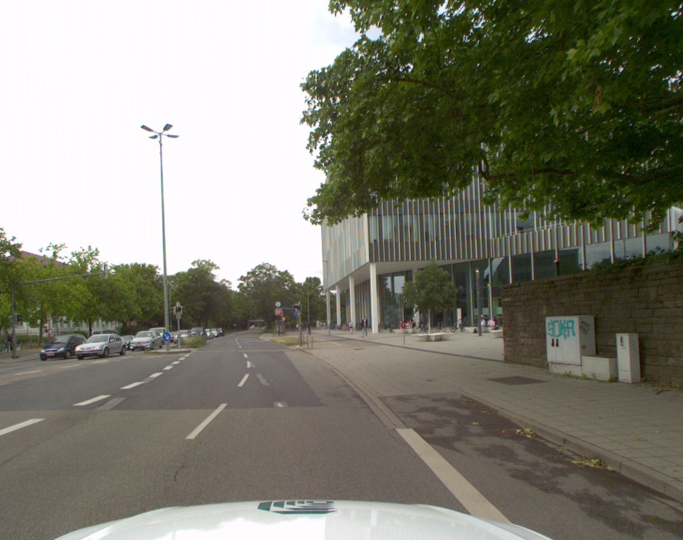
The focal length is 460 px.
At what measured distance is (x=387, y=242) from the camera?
180ft

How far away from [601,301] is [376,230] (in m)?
45.0

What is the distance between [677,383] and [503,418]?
3780 millimetres

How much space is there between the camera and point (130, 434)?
6.06 m

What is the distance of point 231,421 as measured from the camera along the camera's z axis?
6950 mm

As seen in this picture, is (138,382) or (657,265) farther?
(138,382)

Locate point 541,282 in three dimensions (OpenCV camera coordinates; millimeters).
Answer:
(5131, 390, 12920)

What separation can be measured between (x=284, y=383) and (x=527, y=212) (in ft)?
41.6

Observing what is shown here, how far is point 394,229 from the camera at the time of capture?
2169 inches

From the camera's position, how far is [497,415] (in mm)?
7591

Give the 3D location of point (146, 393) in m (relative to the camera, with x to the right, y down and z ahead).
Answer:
(-4.60, 2.84, 10.19)

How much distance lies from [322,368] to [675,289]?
1016 centimetres

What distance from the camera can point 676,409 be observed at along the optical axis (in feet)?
22.9

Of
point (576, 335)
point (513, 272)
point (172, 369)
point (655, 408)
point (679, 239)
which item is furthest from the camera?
point (513, 272)

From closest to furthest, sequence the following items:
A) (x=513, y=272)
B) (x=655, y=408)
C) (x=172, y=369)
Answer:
(x=655, y=408) → (x=172, y=369) → (x=513, y=272)

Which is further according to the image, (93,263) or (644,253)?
(93,263)

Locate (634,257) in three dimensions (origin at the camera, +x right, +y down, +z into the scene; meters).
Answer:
(5.85, -0.17, 10.29)

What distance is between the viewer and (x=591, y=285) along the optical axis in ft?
36.5

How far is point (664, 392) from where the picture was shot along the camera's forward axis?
27.0 ft

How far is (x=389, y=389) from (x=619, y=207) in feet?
37.8

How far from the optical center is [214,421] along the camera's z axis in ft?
22.9

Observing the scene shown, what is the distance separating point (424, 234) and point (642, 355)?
152 feet

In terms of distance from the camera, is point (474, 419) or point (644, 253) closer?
point (474, 419)
